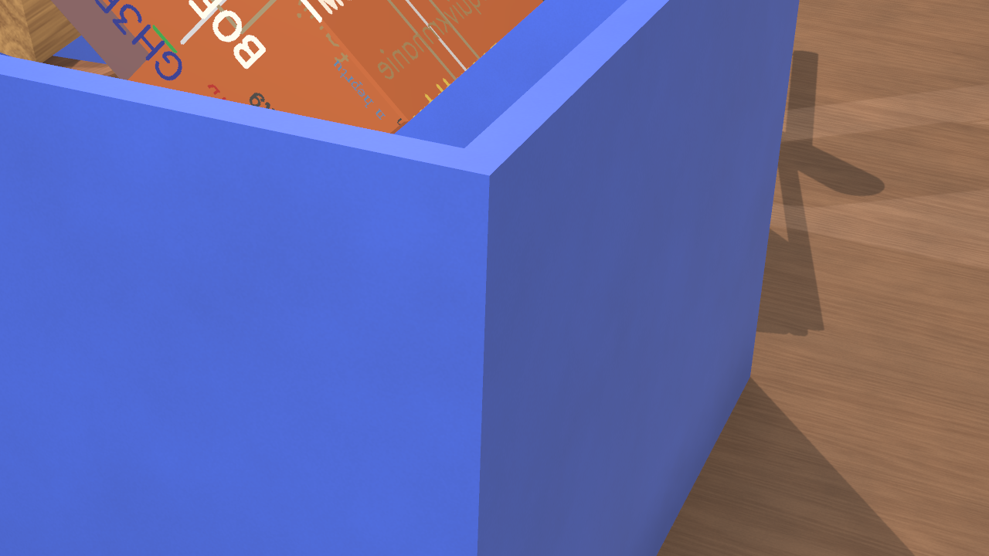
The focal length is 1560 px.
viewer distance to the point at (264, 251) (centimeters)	34
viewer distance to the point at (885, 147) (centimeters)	88
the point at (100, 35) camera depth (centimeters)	42
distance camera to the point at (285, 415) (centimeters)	36
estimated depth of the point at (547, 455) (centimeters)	39
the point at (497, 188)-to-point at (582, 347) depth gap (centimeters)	9
